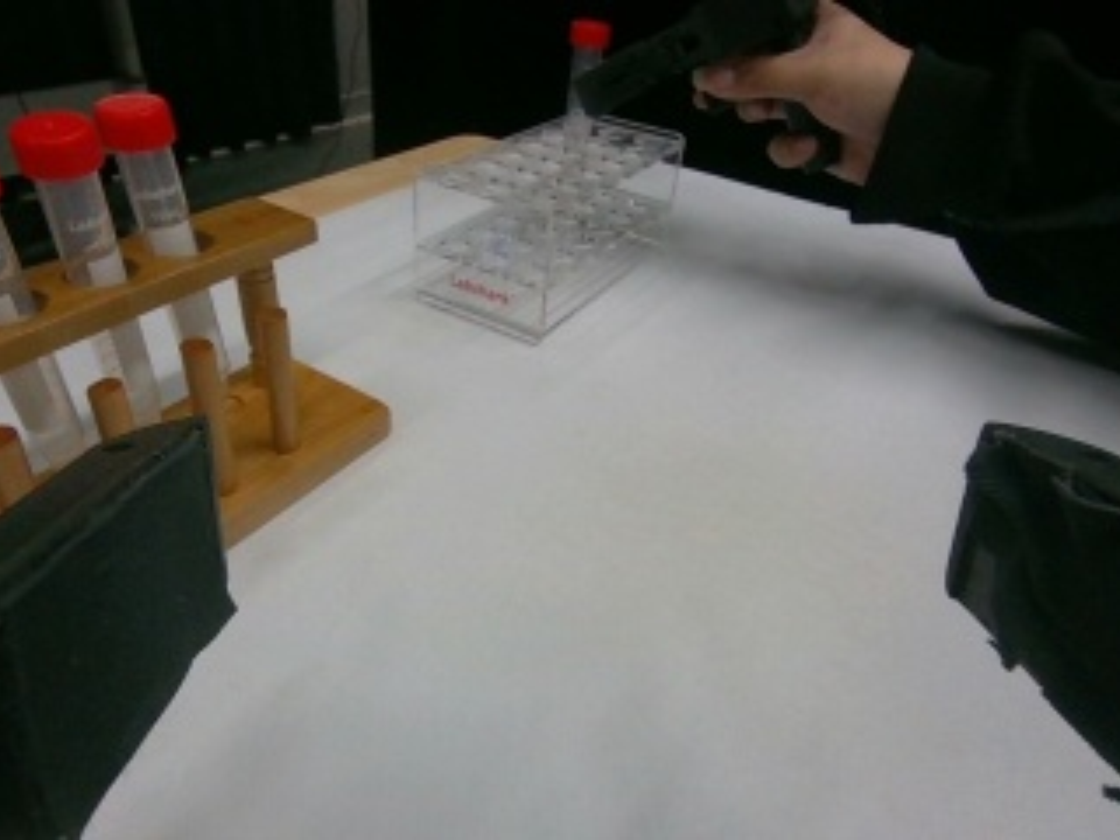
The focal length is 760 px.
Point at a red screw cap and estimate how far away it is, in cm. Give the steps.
Position in the image: (54, 134)
Opposite edges: (56, 113), (56, 180)
Size in pixels = 180 − 113 = 67 px
Physical size ≈ 1.9 cm
Distance from the camera = focal length × physical size ÷ size in pixels = 760 × 1.9 ÷ 67 = 21.6 cm
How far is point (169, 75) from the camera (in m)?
2.096
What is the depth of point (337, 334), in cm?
38.2
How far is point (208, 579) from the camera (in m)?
0.084
